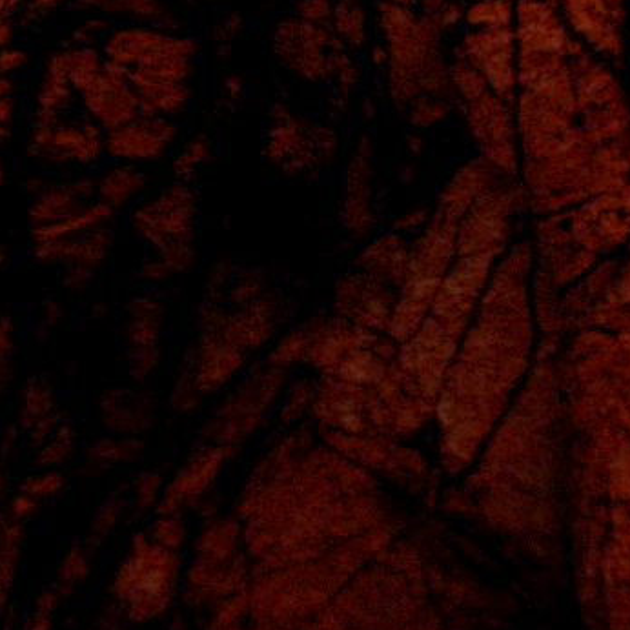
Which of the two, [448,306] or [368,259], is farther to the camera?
[368,259]

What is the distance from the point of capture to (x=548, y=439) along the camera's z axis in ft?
15.6

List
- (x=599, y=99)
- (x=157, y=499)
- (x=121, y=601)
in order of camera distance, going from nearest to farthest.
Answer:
(x=121, y=601) < (x=157, y=499) < (x=599, y=99)

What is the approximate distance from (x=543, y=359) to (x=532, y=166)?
220 centimetres

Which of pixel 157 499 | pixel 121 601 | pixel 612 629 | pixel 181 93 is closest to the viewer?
pixel 612 629

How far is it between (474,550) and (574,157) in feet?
12.9

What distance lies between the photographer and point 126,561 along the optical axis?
14.8ft

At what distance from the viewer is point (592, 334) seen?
186 inches

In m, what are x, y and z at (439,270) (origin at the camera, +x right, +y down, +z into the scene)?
(1.26, -0.45, 5.67)

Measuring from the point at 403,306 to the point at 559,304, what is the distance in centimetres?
150

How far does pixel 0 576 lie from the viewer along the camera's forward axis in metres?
4.85

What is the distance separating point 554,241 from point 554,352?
121cm

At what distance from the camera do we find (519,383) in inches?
197

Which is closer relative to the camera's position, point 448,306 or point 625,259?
point 625,259

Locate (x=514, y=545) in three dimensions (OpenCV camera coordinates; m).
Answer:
(1.58, 1.81, 4.41)

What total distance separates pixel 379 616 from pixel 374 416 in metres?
1.56

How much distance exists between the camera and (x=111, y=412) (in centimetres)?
499

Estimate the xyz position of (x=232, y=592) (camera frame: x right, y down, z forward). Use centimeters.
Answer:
(-55, 196, 431)

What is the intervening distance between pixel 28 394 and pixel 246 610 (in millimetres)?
2480

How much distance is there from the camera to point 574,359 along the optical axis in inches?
191

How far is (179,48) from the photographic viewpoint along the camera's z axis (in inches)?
245

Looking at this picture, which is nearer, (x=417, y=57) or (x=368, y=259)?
(x=368, y=259)

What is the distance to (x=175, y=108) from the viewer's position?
5924 millimetres
